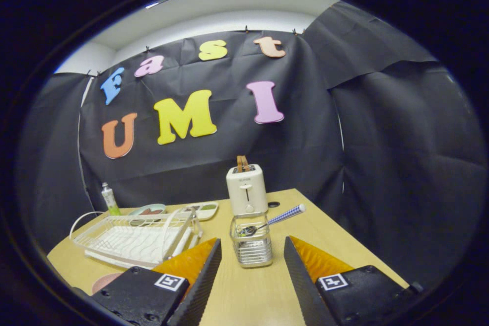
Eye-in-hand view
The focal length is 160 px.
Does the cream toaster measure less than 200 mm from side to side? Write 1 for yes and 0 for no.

1

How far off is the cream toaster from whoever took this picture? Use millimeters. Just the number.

477

